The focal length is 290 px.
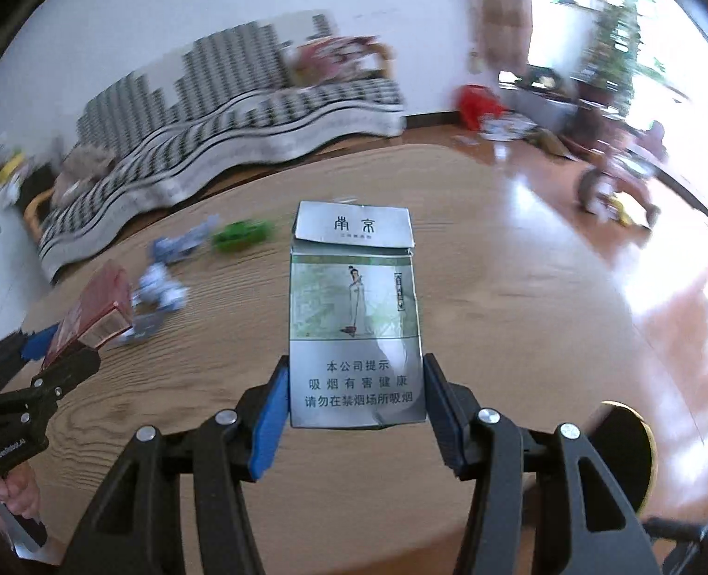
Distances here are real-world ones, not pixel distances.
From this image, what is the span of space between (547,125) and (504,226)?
222.9 cm

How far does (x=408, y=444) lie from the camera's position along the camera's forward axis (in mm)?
171

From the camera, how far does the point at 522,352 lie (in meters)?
0.201

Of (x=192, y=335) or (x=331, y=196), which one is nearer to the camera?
(x=192, y=335)

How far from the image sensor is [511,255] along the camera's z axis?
27.5 centimetres

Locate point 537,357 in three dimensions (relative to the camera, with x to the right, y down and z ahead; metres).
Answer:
(0.152, 0.057, 0.196)

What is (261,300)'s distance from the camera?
27.4cm

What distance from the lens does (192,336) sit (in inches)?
10.01

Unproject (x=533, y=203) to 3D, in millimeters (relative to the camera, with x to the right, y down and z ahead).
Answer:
(255, -120, 335)

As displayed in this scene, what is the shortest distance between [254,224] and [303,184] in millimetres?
150

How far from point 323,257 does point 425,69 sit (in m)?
2.096

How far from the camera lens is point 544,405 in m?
0.168

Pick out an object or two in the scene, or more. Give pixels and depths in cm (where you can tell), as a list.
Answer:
- red pack (96, 309)
- grey-green cigarette pack (357, 314): 11.1 cm

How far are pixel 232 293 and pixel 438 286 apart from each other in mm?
212

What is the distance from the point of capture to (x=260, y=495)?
153 mm

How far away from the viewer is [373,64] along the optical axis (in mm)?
913

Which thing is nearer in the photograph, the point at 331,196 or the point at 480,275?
the point at 480,275

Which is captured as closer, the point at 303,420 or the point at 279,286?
the point at 303,420
